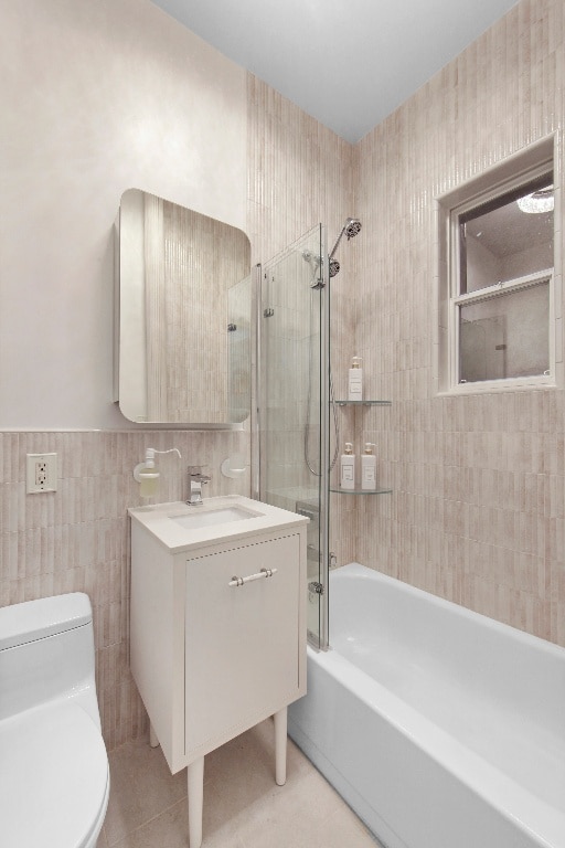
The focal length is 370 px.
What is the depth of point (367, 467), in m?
1.915
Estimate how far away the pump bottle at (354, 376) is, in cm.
202.9
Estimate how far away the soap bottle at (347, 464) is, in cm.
192.3
